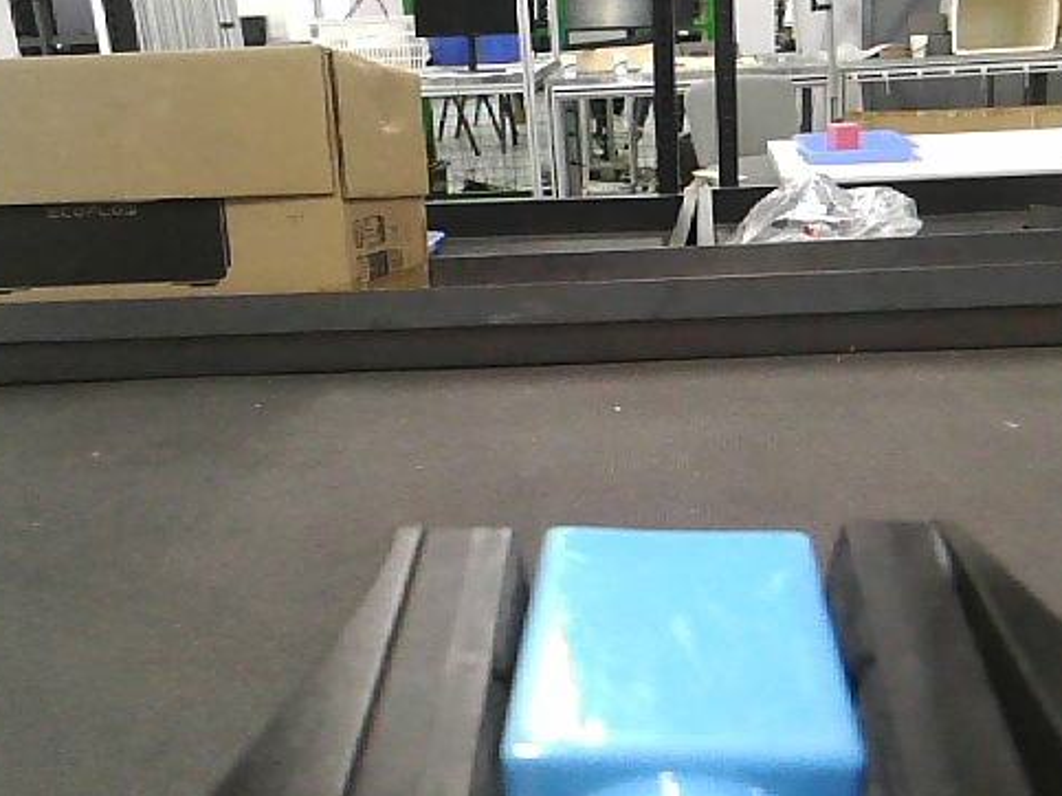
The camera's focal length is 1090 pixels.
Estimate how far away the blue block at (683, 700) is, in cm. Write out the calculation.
Actual span ≈ 2.6 cm
Opposite edges: (511, 700), (852, 700)
Span in pixels = 852 - 511 = 341 px
Depth = focal length · actual span / span in pixels = 1090 · 2.6 / 341 = 8.3 cm
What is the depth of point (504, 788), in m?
0.079
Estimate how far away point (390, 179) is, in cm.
110.1
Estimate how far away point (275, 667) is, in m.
0.573
